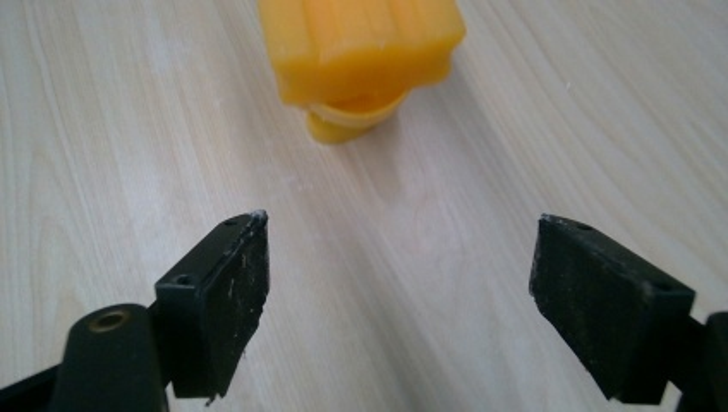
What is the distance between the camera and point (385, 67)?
Depth: 0.138 metres.
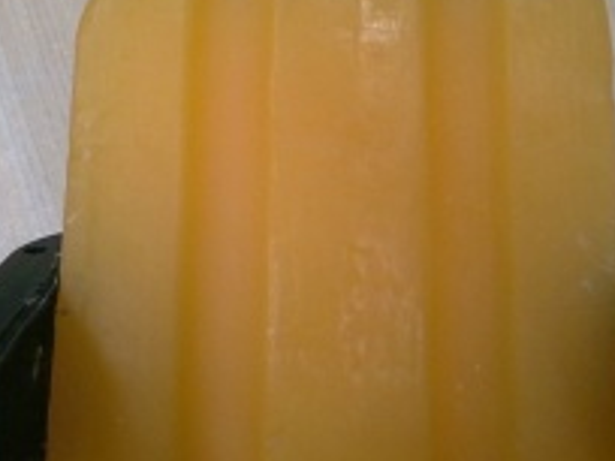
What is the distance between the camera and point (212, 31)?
Depth: 0.080 metres.
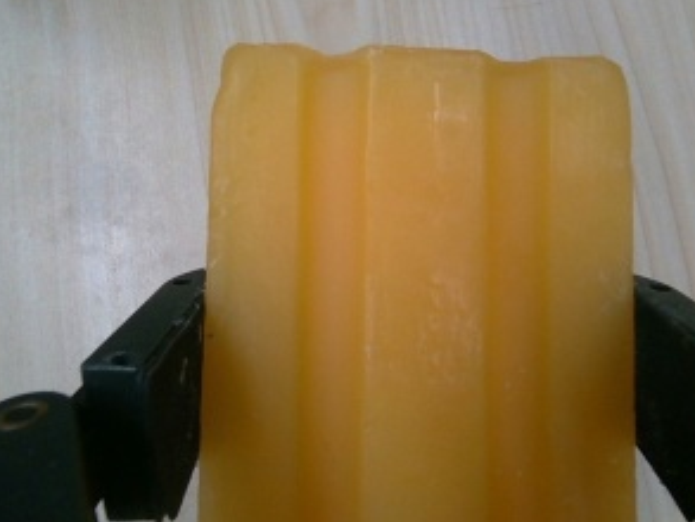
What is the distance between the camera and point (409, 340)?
Depth: 0.076 metres.
